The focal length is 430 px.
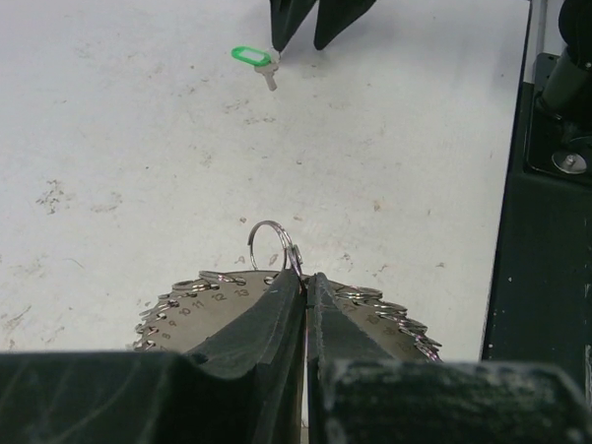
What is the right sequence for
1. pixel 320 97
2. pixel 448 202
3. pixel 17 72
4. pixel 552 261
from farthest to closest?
pixel 17 72 > pixel 320 97 > pixel 448 202 > pixel 552 261

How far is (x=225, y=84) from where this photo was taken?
44.9cm

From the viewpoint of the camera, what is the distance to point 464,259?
12.45 inches

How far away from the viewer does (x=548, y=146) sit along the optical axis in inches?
14.98

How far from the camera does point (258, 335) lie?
8.8cm

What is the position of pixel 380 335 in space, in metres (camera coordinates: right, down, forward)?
(0.031, 0.042, 0.155)

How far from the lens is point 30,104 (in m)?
0.43

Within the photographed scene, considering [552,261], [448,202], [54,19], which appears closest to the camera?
[552,261]

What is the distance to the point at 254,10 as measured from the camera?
0.55m

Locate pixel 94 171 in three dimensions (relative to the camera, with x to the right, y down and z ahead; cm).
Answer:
(-17.3, -4.3, 37.6)

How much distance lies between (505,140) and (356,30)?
232 mm

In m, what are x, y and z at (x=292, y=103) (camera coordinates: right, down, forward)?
(-0.003, -0.118, 0.429)

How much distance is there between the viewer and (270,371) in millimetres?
70

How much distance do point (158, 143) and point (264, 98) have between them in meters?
0.11

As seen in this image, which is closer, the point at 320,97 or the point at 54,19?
the point at 320,97

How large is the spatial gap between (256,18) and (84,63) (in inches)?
8.09

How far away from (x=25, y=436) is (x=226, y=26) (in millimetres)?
554

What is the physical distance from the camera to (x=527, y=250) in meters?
0.32

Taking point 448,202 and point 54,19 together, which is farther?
point 54,19

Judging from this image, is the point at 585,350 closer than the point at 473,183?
Yes

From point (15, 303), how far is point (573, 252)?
409 millimetres

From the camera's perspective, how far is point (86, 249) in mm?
326

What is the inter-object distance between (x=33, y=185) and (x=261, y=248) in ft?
0.67
